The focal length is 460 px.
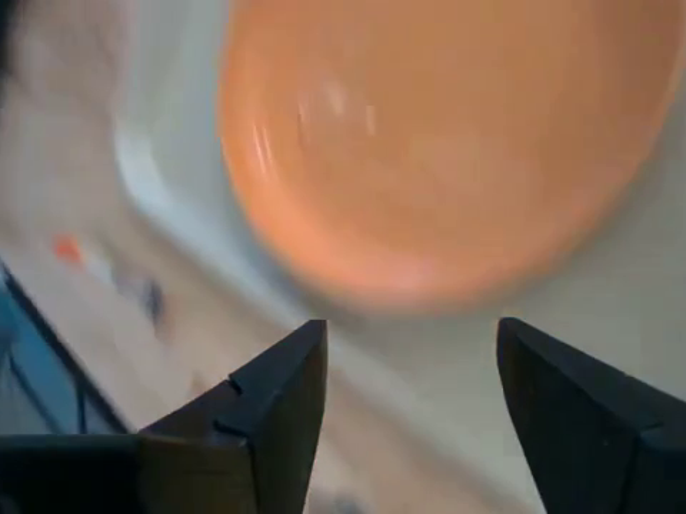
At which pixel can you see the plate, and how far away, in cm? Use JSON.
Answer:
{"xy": [452, 143], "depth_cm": 24.2}

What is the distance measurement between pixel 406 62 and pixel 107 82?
1.005 feet

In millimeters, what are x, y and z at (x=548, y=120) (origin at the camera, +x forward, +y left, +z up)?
(211, -96, 64)

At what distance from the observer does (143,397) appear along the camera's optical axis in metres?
0.403

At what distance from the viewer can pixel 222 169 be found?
0.346 metres

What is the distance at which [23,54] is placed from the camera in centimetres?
52.0

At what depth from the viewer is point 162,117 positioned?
15.15 inches

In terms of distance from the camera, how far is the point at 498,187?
22.3 centimetres

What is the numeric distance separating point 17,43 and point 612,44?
59.3 centimetres

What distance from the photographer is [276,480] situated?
0.068 m

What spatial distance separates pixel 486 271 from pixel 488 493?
4.82 inches

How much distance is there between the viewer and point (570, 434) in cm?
7.2

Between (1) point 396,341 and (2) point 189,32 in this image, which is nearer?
(1) point 396,341

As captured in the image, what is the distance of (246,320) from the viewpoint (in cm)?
33.4

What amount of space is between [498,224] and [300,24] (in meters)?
0.184

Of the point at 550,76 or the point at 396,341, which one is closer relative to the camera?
the point at 550,76

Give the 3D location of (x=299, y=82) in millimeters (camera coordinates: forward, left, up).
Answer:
(298, 27, 112)

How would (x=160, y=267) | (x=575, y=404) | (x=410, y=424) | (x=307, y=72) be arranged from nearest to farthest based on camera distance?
1. (x=575, y=404)
2. (x=410, y=424)
3. (x=307, y=72)
4. (x=160, y=267)
